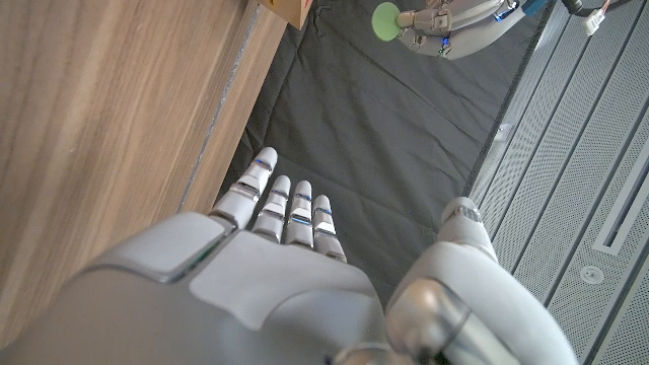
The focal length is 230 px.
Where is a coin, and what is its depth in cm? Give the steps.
Pixel: (385, 19)
Edge pixels: (371, 22), (397, 22)
Size in pixels = 397 - 371 = 26 px
True size ~ 3.7 cm
Depth = focal length * true size / size in pixels = 230 * 3.7 / 26 = 32.7 cm
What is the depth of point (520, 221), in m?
1.433
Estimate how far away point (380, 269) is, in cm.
85.4
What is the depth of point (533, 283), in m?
1.236
